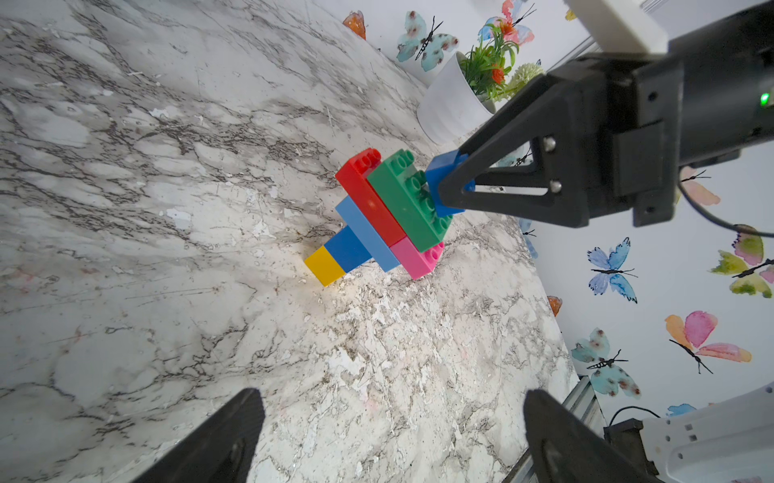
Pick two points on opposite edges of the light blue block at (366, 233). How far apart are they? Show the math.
Physical size ≈ 5.8 cm
Opposite edges: (341, 201), (393, 268)
Apparent size = √((393 - 341)² + (268 - 201)²) = 85 px
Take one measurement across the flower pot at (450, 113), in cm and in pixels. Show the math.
Physical size ≈ 10.6 cm
Opposite edges: (418, 119), (470, 87)
Apparent size = √((470 - 418)² + (119 - 87)²) = 61 px
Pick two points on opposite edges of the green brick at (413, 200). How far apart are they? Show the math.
Physical size ≈ 5.9 cm
Opposite edges: (384, 159), (442, 240)
Apparent size = √((442 - 384)² + (240 - 159)²) = 100 px
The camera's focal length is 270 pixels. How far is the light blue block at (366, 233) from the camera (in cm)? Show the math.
Depth = focal length · physical size / apparent size = 270 · 5.8 / 85 = 18.4 cm
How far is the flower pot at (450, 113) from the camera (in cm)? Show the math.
Depth = focal length · physical size / apparent size = 270 · 10.6 / 61 = 46.9 cm
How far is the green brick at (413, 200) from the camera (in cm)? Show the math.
Depth = focal length · physical size / apparent size = 270 · 5.9 / 100 = 15.9 cm
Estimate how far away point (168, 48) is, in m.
0.247
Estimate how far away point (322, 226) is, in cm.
29.2
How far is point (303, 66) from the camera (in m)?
0.364
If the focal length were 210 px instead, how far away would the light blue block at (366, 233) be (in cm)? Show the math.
Depth = focal length · physical size / apparent size = 210 · 5.8 / 85 = 14.3 cm
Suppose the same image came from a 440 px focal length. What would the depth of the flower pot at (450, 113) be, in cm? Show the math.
Depth = focal length · physical size / apparent size = 440 · 10.6 / 61 = 76.5 cm
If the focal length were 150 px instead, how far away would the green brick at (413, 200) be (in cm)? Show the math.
Depth = focal length · physical size / apparent size = 150 · 5.9 / 100 = 8.8 cm
